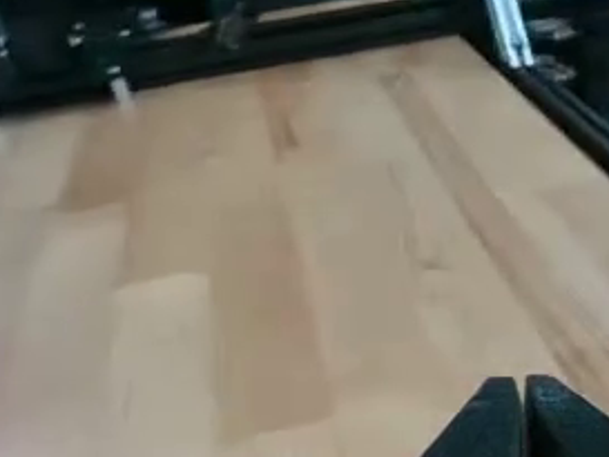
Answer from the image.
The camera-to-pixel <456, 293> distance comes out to 34.5 centimeters.
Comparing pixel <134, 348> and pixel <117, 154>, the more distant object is pixel <117, 154>.
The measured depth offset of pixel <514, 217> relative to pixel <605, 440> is 31.9 centimeters.
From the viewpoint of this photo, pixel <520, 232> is 37.9 centimeters away.
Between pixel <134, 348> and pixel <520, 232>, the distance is 20.4 centimeters.
